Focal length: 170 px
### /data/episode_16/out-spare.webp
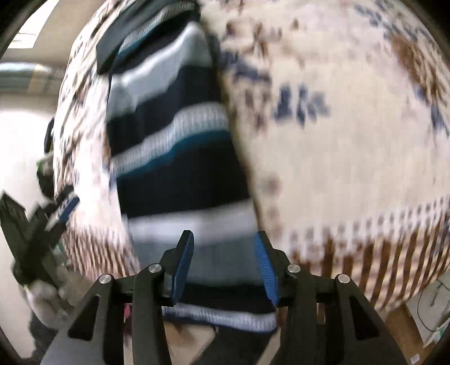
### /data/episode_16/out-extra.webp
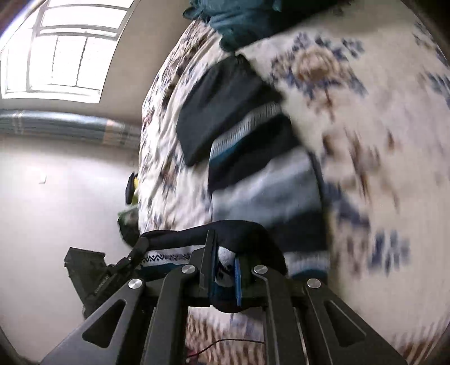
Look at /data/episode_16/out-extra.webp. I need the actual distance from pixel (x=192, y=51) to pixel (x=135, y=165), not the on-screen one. 1703 mm
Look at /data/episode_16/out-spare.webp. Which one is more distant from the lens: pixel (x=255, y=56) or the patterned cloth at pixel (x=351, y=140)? pixel (x=255, y=56)
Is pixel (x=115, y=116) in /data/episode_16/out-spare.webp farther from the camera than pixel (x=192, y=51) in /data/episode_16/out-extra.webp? no
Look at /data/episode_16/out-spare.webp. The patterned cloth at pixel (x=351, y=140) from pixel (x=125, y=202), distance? 357 mm
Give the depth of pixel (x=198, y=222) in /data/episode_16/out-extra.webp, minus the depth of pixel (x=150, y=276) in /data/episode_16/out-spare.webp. 384 mm
